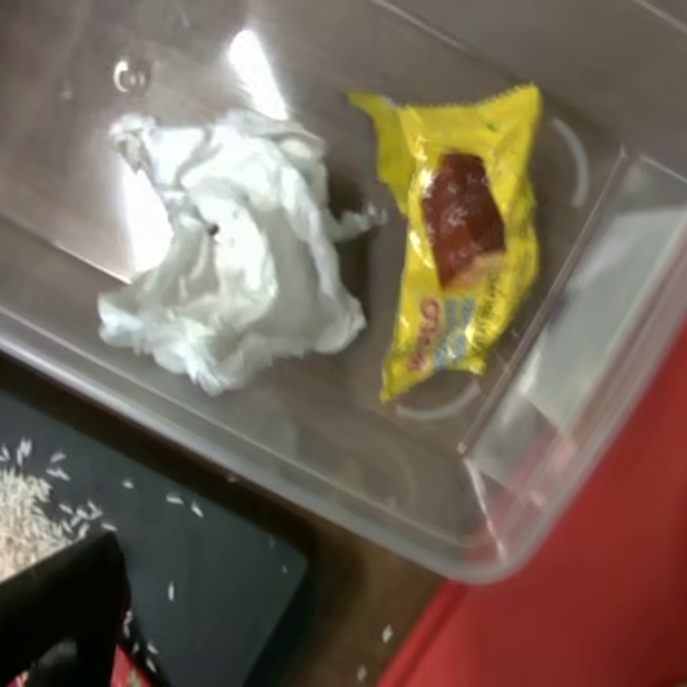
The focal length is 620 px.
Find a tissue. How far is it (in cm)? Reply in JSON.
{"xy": [241, 304], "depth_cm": 20.8}
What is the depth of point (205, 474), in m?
0.28
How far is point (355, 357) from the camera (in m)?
0.28
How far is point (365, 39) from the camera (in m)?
0.27
